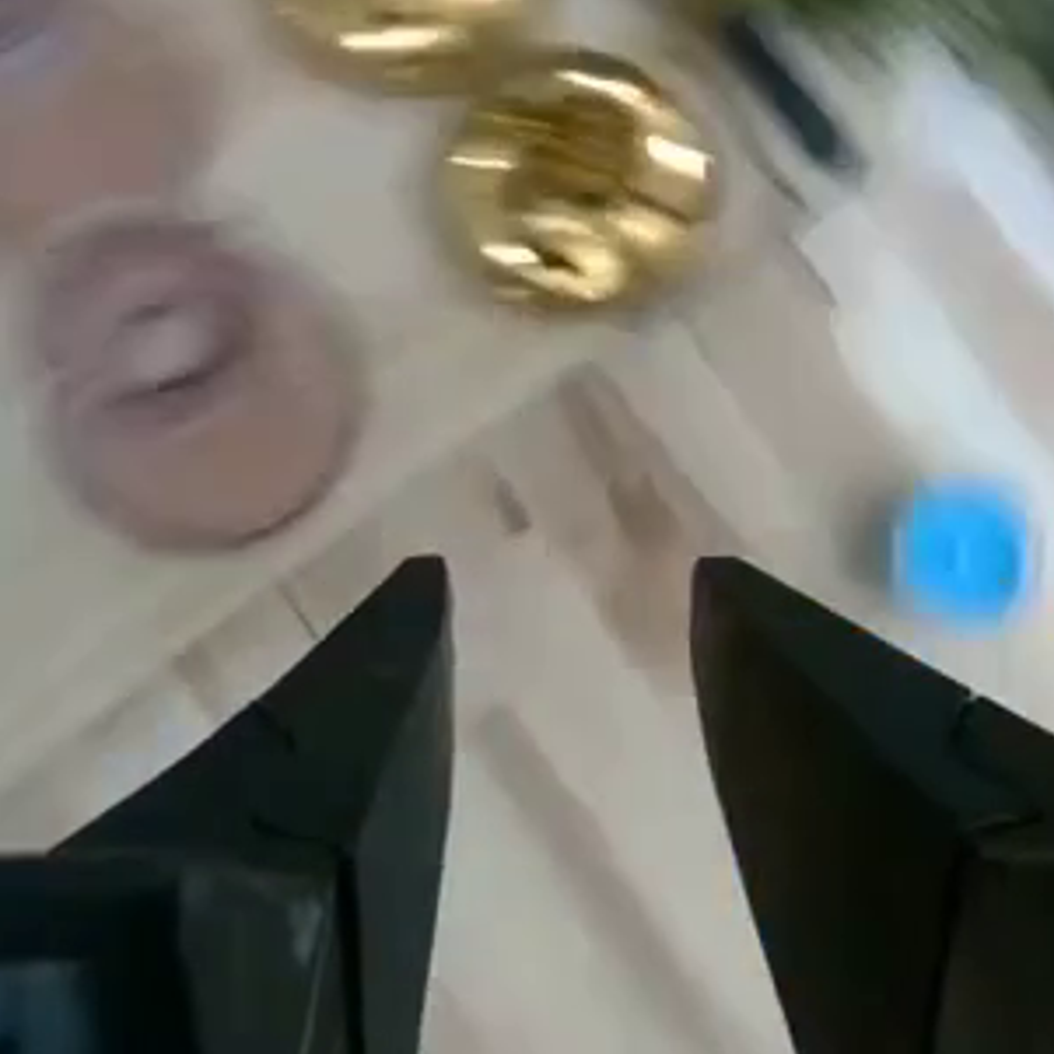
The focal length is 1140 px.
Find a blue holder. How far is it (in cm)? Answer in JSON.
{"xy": [961, 551], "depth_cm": 39.2}
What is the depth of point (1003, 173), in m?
0.451
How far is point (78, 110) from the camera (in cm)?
26.6
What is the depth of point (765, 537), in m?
0.420
